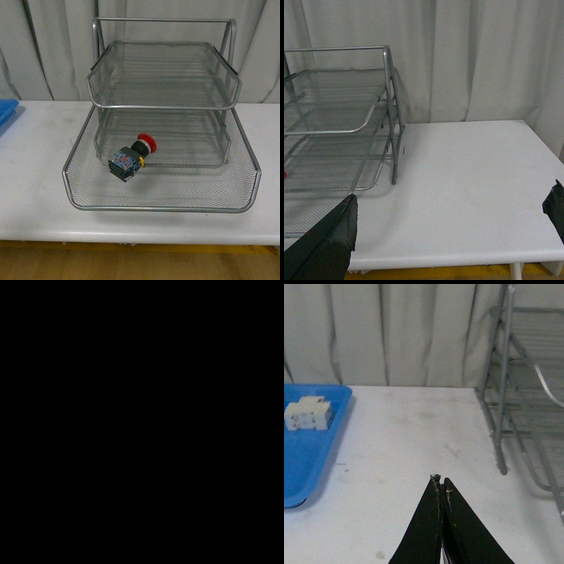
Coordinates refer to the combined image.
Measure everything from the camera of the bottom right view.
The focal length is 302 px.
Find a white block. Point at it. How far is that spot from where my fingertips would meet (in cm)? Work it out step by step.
Where the fingertips would meet: pixel (434, 477), depth: about 10.2 cm
White block: pixel (307, 414), depth: about 54.0 cm
Forward = object depth - fingertip depth = 54.0 - 10.2 = 43.8 cm
Right of the fingertips: about -18.9 cm
Down from the fingertips: about -2.0 cm
Total distance = sqrt(forward^2 + right^2 + down^2) = sqrt(43.8^2 + (-18.9)^2 + (-2.0)^2) = 47.7 cm
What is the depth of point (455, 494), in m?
0.088
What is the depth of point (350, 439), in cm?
53.9
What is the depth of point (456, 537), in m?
0.073
